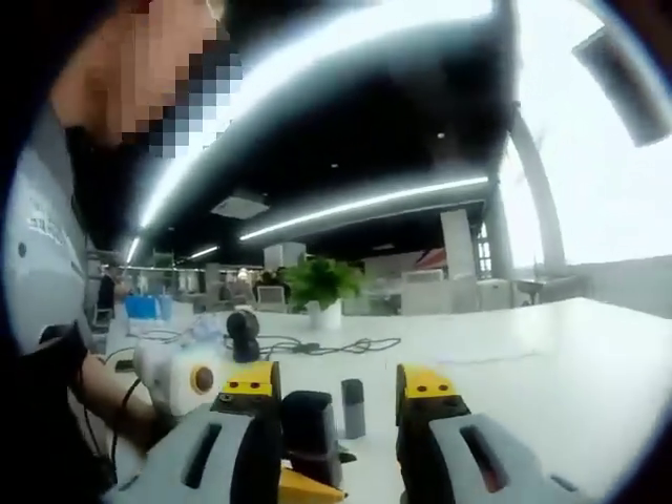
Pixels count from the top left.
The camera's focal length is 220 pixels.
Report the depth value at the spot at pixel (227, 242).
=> 5.04 m
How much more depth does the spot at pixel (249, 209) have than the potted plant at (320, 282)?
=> 3.01 m
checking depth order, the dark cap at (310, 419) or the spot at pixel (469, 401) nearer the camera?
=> The dark cap at (310, 419)
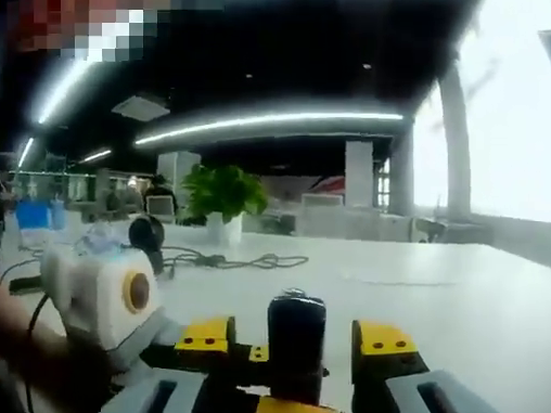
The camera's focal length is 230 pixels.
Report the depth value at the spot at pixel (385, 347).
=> 0.07 m
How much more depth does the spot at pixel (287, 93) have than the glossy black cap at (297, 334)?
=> 3.19 m
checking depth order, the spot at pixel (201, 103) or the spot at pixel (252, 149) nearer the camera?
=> The spot at pixel (201, 103)
